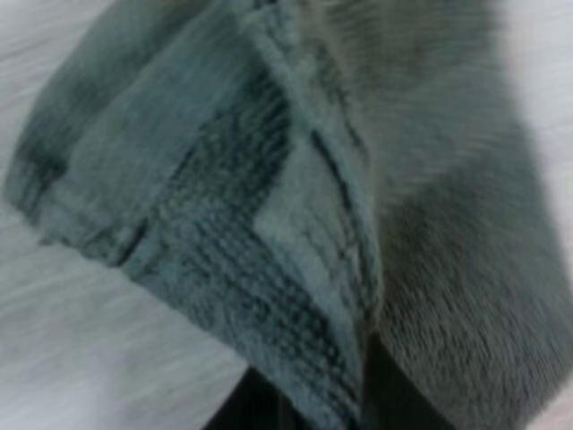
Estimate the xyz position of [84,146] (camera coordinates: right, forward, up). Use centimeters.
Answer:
(-4.7, 12.0, 1.7)

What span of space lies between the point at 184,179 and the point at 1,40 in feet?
0.15

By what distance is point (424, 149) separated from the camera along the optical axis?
146mm

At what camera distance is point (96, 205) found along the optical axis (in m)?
0.12

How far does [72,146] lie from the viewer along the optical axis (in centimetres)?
12.0

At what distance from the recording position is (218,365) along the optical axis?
0.14 metres

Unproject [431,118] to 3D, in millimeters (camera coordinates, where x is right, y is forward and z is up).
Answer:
(35, 144, 28)

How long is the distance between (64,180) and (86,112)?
0.62 inches

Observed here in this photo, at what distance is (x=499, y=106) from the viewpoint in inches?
5.77

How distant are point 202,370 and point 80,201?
0.05m

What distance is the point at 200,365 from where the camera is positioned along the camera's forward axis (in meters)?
0.14

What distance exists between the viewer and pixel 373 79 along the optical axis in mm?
137

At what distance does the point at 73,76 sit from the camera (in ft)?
0.39

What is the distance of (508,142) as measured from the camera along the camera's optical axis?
0.15 meters

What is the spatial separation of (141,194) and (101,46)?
0.03m

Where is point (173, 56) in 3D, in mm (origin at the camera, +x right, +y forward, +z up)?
(-27, 121, 37)
